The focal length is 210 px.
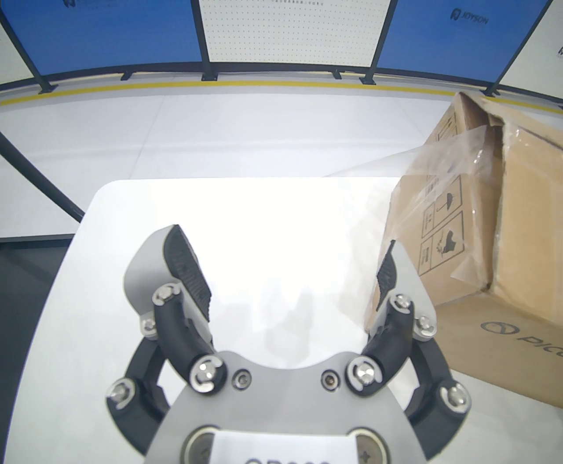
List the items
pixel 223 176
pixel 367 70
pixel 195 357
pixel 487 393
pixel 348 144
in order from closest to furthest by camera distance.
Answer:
pixel 195 357 → pixel 487 393 → pixel 223 176 → pixel 348 144 → pixel 367 70

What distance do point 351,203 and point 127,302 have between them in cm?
32.8

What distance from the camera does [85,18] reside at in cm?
131.3

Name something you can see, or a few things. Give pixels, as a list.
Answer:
- taped box (519, 229)

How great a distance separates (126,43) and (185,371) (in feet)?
8.014

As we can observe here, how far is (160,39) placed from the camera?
1533mm

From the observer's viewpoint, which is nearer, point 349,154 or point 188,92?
point 349,154

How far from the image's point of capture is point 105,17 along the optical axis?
134.3 cm

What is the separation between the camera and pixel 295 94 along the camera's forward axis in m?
1.752

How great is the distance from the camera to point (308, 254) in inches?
11.06

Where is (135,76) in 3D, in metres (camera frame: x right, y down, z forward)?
(-1.355, -1.391, 1.764)

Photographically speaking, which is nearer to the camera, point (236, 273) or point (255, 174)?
point (236, 273)

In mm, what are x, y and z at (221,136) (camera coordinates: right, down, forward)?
(-436, -639, 1390)

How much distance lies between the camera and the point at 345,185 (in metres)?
0.351

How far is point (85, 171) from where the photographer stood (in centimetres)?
114.7

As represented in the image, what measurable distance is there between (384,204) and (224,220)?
0.248m

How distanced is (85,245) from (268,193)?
0.861 feet

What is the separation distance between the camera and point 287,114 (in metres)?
1.588
